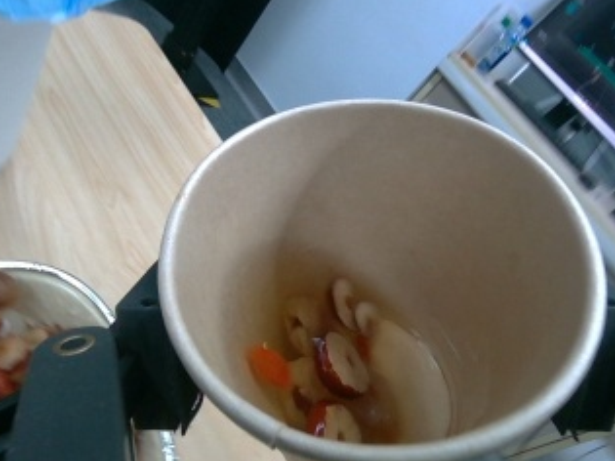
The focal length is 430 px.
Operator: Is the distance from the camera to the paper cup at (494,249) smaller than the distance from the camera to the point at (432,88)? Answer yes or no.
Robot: Yes
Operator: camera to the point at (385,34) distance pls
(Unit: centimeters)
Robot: Roughly 143.9 cm.
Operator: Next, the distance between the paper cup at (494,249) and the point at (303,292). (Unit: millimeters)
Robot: Around 64 mm.
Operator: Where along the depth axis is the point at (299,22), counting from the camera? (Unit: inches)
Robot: Around 64.3 in.
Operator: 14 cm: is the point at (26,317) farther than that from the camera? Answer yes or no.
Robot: Yes
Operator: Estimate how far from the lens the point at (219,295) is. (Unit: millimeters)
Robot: It's 91 mm away.
